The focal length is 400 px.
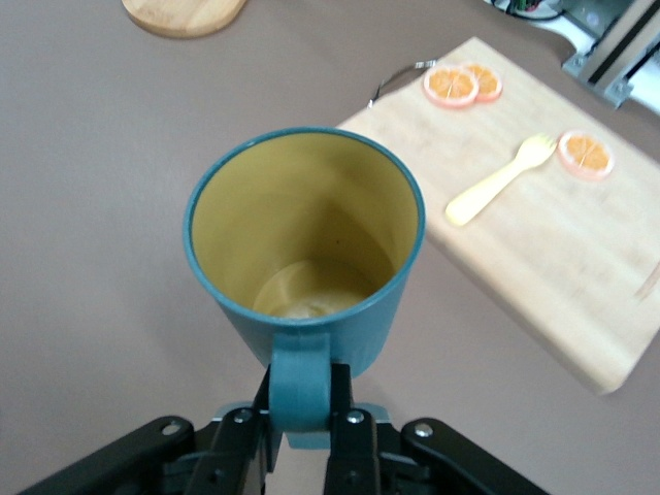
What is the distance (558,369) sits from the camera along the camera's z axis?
326 mm

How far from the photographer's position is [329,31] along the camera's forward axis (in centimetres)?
47.7

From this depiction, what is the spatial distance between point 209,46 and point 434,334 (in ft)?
1.292

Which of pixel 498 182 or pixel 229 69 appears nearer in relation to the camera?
pixel 498 182

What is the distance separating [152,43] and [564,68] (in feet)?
1.593

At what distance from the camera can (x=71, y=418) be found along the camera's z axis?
0.283m

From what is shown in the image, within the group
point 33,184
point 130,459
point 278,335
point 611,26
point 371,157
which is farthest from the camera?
point 611,26

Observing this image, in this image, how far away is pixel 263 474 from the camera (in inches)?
4.60

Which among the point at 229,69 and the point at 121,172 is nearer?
the point at 121,172

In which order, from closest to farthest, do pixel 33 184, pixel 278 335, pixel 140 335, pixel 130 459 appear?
1. pixel 130 459
2. pixel 278 335
3. pixel 140 335
4. pixel 33 184

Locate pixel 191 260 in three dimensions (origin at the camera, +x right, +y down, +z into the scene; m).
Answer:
(-0.044, 0.003, 0.123)

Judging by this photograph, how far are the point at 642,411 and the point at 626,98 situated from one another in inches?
13.77

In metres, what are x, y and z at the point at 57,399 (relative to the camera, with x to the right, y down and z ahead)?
(-0.200, 0.107, 0.287)

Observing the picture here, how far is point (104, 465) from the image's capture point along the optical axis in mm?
95

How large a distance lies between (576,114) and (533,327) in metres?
0.258

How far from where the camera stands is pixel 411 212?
13.6 cm

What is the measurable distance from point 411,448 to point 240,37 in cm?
48.2

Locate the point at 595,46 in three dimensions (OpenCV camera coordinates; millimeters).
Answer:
(308, -241, 466)

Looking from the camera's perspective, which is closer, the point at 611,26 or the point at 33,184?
the point at 33,184

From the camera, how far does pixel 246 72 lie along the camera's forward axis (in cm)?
43.8

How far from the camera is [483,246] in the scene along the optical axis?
0.356 meters

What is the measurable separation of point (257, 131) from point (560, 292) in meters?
0.321

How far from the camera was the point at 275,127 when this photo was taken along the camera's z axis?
0.409m
